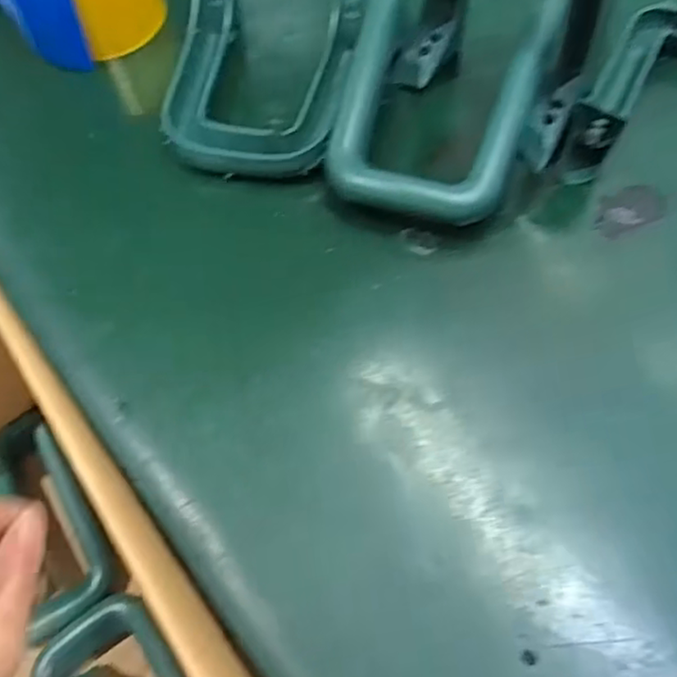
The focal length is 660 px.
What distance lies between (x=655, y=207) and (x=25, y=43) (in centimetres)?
45.5

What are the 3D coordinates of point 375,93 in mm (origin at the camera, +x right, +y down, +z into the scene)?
(23, -152, 404)

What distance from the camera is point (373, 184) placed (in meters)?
0.380

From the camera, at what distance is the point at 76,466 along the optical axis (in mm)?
346

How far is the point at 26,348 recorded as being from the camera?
1.235ft

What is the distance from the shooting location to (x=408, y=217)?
1.285 feet

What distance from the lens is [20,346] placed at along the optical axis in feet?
1.236

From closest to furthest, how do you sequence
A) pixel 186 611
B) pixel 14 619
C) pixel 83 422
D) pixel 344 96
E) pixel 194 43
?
pixel 14 619 < pixel 186 611 < pixel 83 422 < pixel 344 96 < pixel 194 43

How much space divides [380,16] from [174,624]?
0.359 m

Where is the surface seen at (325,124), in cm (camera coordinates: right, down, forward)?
(-0.8, -13.2, 40.3)

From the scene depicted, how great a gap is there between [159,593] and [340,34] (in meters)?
0.364

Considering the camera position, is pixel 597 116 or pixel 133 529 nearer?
pixel 133 529

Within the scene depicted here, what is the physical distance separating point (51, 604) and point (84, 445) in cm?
26.9

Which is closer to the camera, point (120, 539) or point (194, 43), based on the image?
point (120, 539)

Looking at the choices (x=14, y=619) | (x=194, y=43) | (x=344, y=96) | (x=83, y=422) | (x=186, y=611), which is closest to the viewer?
(x=14, y=619)

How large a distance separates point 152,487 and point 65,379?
86mm

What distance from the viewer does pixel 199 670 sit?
0.986ft

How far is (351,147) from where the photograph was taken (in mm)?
388

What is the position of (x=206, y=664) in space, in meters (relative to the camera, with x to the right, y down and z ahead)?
(-0.060, 0.149, 0.305)

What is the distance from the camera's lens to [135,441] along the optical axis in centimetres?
34.5

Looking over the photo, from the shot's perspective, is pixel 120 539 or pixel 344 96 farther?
pixel 344 96

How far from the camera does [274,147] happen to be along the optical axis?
0.406 m

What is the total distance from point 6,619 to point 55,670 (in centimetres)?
29.5
